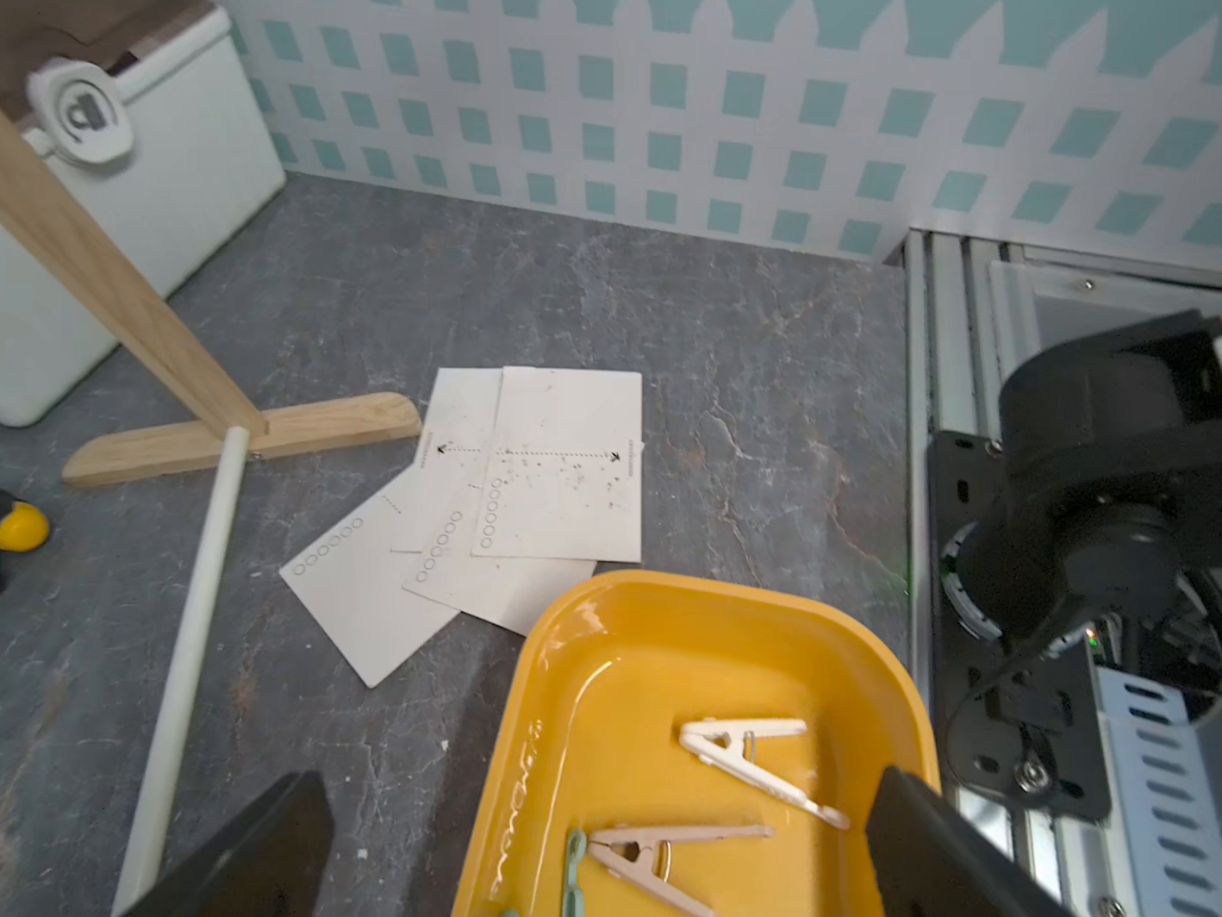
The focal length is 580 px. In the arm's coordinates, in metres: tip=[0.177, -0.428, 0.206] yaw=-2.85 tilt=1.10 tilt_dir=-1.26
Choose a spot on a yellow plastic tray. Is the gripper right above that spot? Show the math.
Yellow plastic tray: at (651, 653)
Where the gripper would land: (604, 888)
Gap right in the picture: about 0.025 m
Gap up in the picture: about 0.096 m
Picture right, in the arm's axes = (cos(yaw), sin(yaw)) = (cos(-2.85), sin(-2.85)) = (-0.958, -0.287)
Picture up, in the arm's axes = (-sin(yaw), cos(yaw)) = (0.287, -0.958)
Move = gap right * picture right + gap up * picture up = 0.025 * (-0.958, -0.287) + 0.096 * (0.287, -0.958) = (0.004, -0.099) m
New position = tip + move = (0.177, -0.428) + (0.004, -0.099) = (0.181, -0.527) m
Length of the move = sqrt(0.004^2 + (-0.099)^2) = 0.099 m
Lined up (within 0.02 m)? 0.099 >= 0.02, so no
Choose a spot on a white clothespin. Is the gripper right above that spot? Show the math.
White clothespin: at (720, 739)
Where the gripper would land: (604, 888)
Gap right in the picture: about 0.057 m
Gap up in the picture: about 0.057 m
Picture right, in the arm's axes = (cos(yaw), sin(yaw)) = (cos(-2.85), sin(-2.85)) = (-0.958, -0.287)
Picture up, in the arm's axes = (-sin(yaw), cos(yaw)) = (0.287, -0.958)
Move = gap right * picture right + gap up * picture up = 0.057 * (-0.958, -0.287) + 0.057 * (0.287, -0.958) = (-0.038, -0.071) m
New position = tip + move = (0.177, -0.428) + (-0.038, -0.071) = (0.139, -0.499) m
Length of the move = sqrt((-0.038)^2 + (-0.071)^2) = 0.081 m
Lined up (within 0.02 m)? 0.081 >= 0.02, so no
